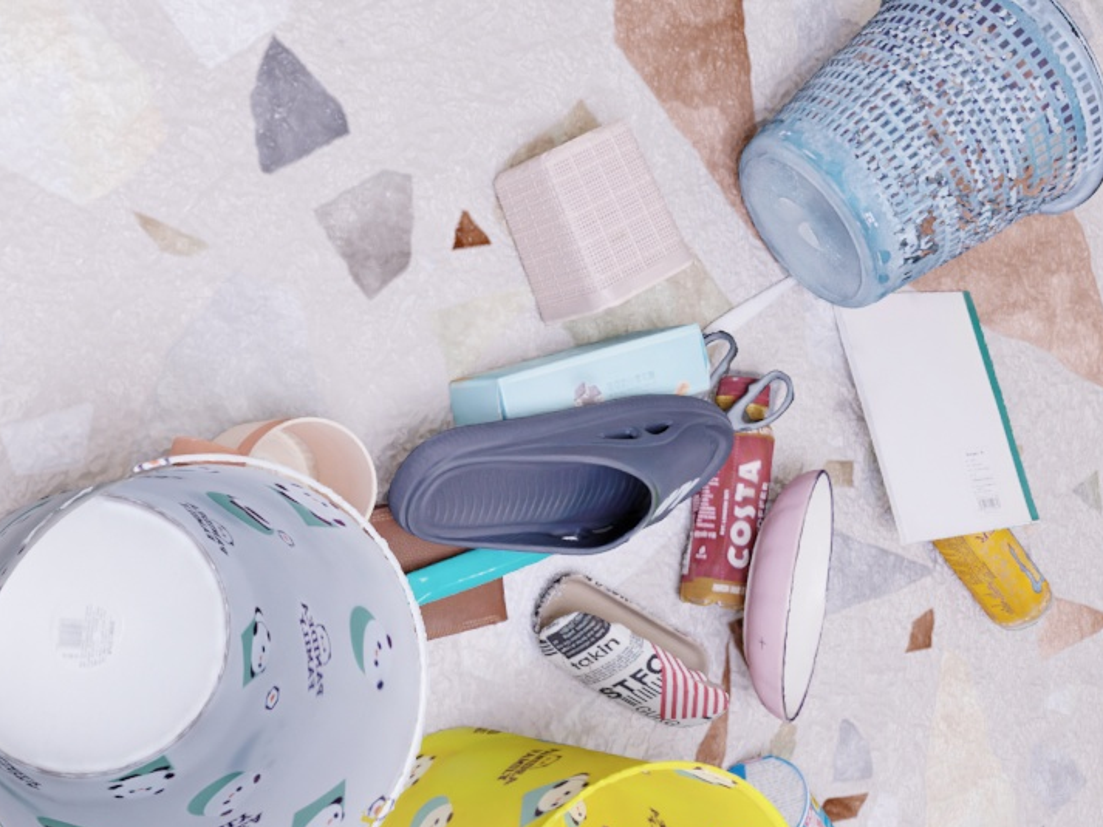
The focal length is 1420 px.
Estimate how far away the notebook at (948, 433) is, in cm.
115.9
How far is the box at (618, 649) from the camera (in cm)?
105.3
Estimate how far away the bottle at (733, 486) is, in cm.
107.9
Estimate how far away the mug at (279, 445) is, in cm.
87.7
